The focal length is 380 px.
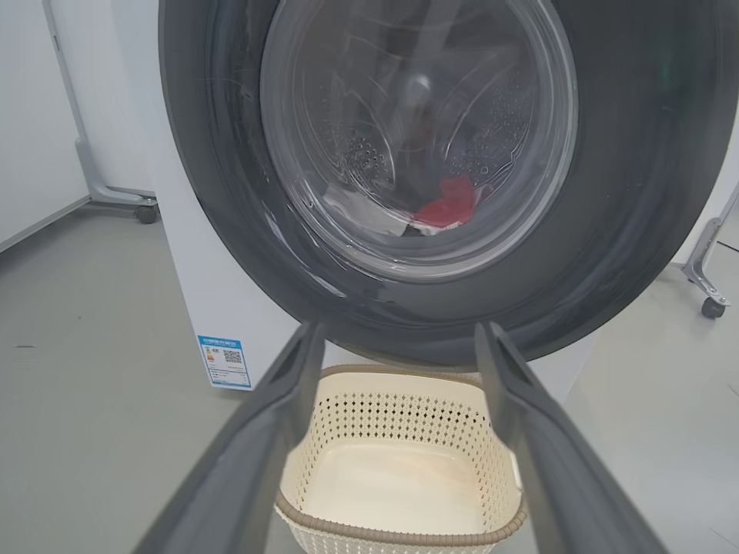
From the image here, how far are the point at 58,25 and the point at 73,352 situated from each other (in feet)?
2.68

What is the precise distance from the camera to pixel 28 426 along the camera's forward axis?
24.13 inches

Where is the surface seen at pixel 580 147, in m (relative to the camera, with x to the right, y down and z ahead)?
(0.200, -0.123, 0.343)

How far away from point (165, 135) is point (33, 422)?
53.3 centimetres

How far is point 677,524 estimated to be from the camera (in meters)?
0.49

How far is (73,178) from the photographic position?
1.14 meters

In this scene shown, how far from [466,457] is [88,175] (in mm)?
1291

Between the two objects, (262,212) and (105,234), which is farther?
(105,234)

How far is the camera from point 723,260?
1.30 metres

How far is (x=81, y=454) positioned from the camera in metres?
0.57

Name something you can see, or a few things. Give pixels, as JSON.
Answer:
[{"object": "door glass", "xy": [446, 208]}]

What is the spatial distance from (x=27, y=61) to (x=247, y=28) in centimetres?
93.9

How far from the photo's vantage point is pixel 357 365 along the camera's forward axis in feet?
1.80

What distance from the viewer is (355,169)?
0.51 meters

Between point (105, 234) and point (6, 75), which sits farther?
point (105, 234)

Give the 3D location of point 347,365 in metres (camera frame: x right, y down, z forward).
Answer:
(-0.031, 0.131, 0.548)

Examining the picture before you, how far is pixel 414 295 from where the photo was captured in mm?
441

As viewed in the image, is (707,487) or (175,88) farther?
(707,487)
